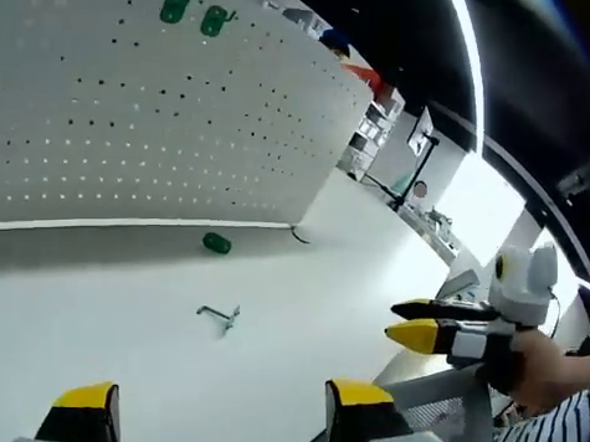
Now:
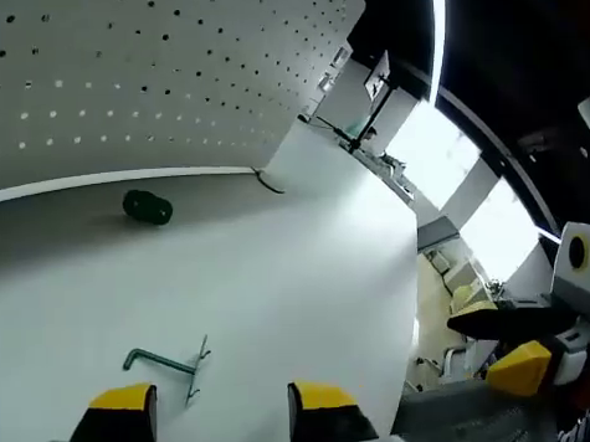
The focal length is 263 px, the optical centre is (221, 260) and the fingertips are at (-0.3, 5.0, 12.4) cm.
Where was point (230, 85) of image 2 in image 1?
[266, 155]
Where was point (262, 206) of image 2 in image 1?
[292, 250]
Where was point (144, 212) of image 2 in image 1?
[214, 245]
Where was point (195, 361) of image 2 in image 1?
[231, 315]
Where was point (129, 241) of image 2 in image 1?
[204, 259]
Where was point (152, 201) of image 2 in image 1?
[219, 239]
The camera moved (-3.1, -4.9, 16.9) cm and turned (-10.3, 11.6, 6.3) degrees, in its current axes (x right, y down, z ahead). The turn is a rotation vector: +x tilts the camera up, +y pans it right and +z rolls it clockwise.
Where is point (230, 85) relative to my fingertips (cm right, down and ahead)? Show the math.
Same point in image 1: (266, 155)
Lens distortion: too large to triangulate
Estimated depth ≈ 24.0 cm
Right of the camera ≈ 1.0 cm
Down from the camera ≈ -19.1 cm
From the fingertips = (right, down, depth) - fingertips = (1.0, -19.1, 24.0) - (-0.3, 5.0, 12.4) = (1.3, -24.1, 11.6) cm
Between the fingers? no
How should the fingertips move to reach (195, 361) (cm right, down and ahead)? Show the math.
Same point in image 1: (231, 315)
Lens distortion: small
Without the rotation = (231, 315) rotated by (10.3, -11.6, -6.3) degrees = (181, 269)
Parallax in y = 269 - 361 = -92 px
Pixels from centre = 269 - 260 = 9 px
Depth = (focal length * move down - pixels from centre * move ahead) / parallax = (263 * (-4.9) - 9 * 16.9) / (-92) = (-1288.7 - 152.1) / (-92) = -1440.8 / (-92) = 15.7 cm
Right of the camera ≈ -1.7 cm
Down from the camera ≈ 6.4 cm
From the fingertips = (right, down, depth) - fingertips = (-1.7, 6.4, 15.7) - (-0.3, 5.0, 12.4) = (-1.4, 1.4, 3.3) cm
Between the fingers? no
